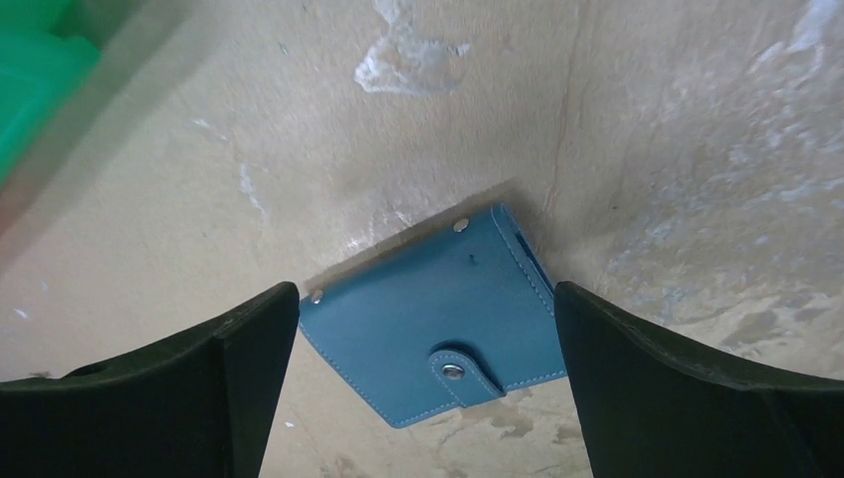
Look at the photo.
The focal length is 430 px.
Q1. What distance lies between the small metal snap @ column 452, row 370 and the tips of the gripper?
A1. I'd put it at 0.052 m.

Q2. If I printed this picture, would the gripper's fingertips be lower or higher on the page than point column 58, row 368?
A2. The gripper's fingertips are higher in the picture.

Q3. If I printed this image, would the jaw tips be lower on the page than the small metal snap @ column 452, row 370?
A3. No.

